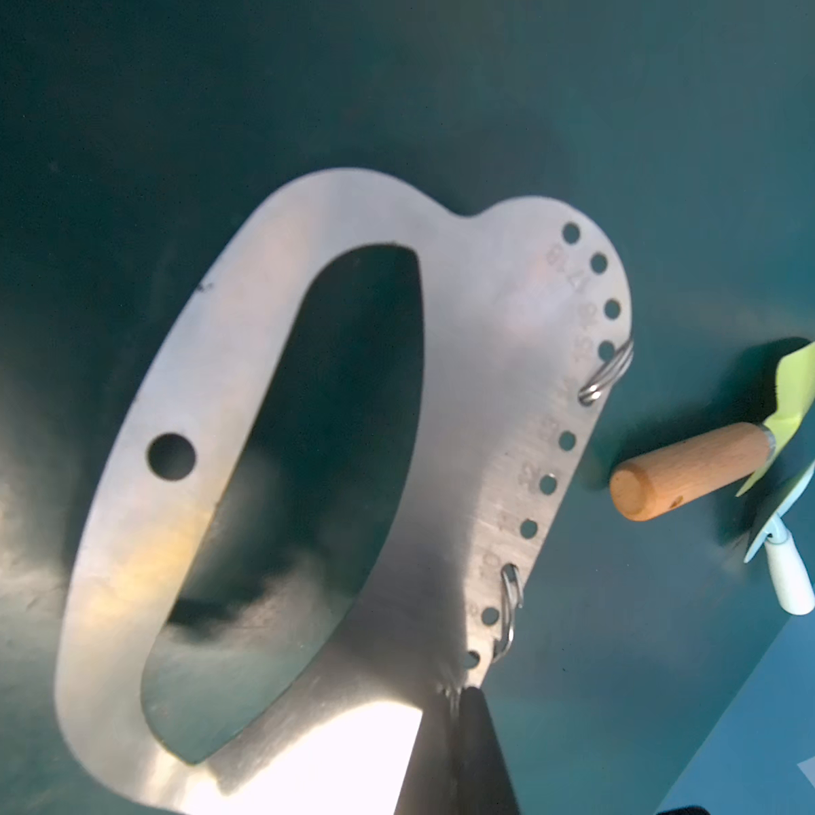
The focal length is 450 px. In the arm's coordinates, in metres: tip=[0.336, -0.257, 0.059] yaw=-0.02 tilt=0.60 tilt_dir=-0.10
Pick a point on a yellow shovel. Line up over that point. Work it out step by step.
Yellow shovel: pixel (661, 479)
Where the gripper would land: (357, 583)
Gap right in the image ≈ 0.115 m
Gap up in the image ≈ -0.002 m
Image right, in the arm's axes = (cos(yaw), sin(yaw)) = (cos(-0.02), sin(-0.02)) = (1.000, -0.020)
Image up, in the arm's axes = (-sin(yaw), cos(yaw)) = (0.020, 1.000)
Move = gap right × image right + gap up × image up = 0.115 × (1.000, -0.020) + (-0.002) × (0.020, 1.000) = (0.115, -0.004) m
Goal = tip + move = (0.336, -0.257) + (0.115, -0.004) = (0.451, -0.261) m
Length of the move = √(0.115² + (-0.004)²) = 0.115 m
Lined up before the move (within 0.02 m)? 0.115 ≥ 0.02, so no
